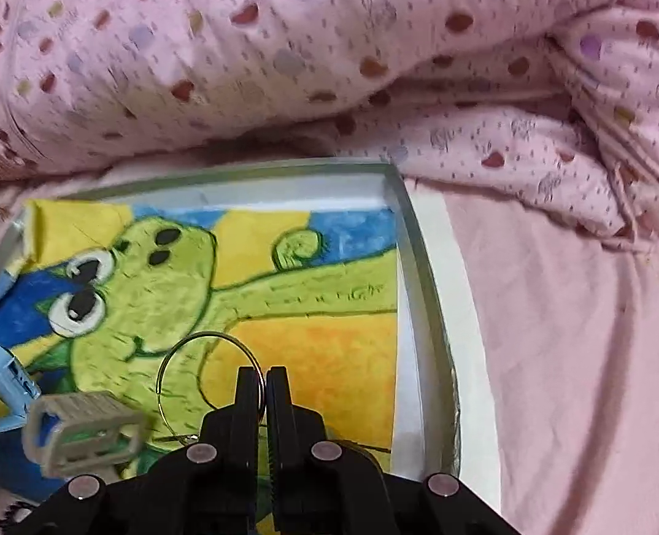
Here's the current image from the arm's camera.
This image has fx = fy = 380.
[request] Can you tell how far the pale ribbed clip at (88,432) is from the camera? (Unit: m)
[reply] Approximately 0.135 m.
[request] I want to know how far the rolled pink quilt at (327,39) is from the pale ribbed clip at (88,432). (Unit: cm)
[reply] Just about 25.5 cm.
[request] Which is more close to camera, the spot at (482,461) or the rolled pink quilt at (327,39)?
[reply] The spot at (482,461), I think.
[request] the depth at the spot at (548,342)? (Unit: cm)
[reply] Roughly 20.8 cm from the viewpoint.
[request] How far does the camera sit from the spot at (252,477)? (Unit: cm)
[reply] Approximately 7.3 cm.
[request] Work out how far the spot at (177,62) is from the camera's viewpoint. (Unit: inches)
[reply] The camera is 8.6 in from the spot at (177,62).
